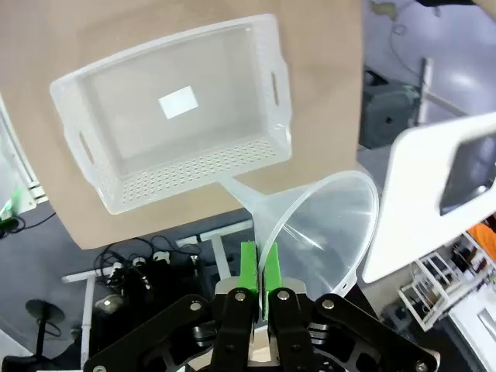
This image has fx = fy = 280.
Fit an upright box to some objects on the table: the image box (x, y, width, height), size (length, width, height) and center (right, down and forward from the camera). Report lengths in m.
white plastic basket: [50, 15, 241, 199], [0.300, 0.210, 0.070], [-0.098, -0.103, 0.372] m

